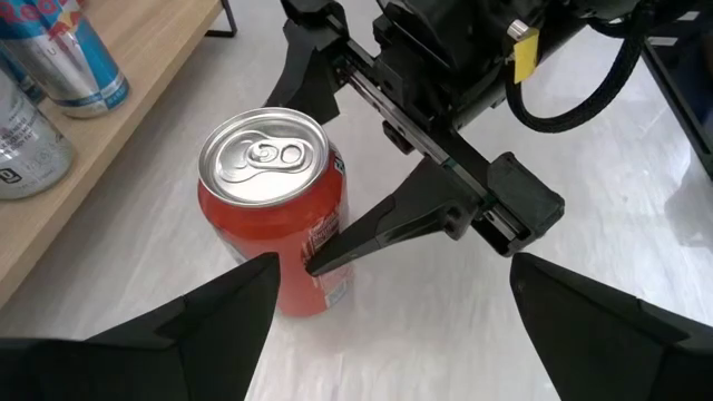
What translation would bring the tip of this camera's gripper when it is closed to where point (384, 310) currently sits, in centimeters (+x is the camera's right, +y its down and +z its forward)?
(0.6, 5.0, 12.7)

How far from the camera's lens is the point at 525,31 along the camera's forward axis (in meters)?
0.13

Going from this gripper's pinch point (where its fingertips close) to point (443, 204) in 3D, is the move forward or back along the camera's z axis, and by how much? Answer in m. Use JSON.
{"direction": "forward", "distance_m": 0.038}

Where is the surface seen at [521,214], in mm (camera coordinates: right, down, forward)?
(60, 4, 134)

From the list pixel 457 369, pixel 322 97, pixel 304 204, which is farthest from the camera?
pixel 457 369

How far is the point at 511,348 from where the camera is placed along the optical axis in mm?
222

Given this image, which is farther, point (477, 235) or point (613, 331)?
point (477, 235)

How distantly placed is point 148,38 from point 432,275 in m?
0.33

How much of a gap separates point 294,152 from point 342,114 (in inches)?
8.16

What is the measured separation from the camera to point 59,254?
10.27 inches

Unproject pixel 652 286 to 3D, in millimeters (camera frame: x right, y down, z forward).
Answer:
(198, 56, 242)

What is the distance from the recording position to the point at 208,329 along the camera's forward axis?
0.218 ft

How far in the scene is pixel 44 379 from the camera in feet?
0.12

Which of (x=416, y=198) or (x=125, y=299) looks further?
(x=125, y=299)

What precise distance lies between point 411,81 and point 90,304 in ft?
0.82

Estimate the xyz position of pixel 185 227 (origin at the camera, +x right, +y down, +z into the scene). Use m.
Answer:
(-0.132, 0.018, 0.273)

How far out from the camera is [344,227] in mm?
165

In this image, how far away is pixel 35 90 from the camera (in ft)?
0.91

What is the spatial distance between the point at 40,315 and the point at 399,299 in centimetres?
23.7

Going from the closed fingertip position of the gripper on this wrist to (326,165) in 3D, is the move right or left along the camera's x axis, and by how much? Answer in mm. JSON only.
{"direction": "left", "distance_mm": 23}

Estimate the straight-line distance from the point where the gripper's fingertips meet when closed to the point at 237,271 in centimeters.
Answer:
4.5

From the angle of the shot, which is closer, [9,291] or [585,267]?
[9,291]

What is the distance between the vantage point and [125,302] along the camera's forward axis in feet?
0.79

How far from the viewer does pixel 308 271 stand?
0.16 meters

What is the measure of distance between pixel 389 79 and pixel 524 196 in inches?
3.21

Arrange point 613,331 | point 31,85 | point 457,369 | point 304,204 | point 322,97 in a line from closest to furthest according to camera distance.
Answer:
1. point 613,331
2. point 304,204
3. point 322,97
4. point 457,369
5. point 31,85

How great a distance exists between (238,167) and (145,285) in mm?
164
